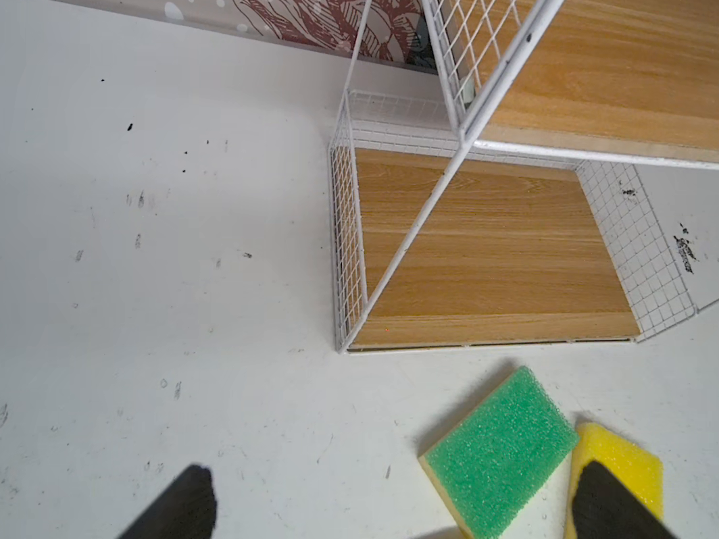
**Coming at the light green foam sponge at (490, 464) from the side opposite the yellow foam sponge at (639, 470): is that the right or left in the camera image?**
Left

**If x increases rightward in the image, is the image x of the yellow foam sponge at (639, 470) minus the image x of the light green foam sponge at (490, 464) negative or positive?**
Positive

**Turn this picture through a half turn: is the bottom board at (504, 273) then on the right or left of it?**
Left

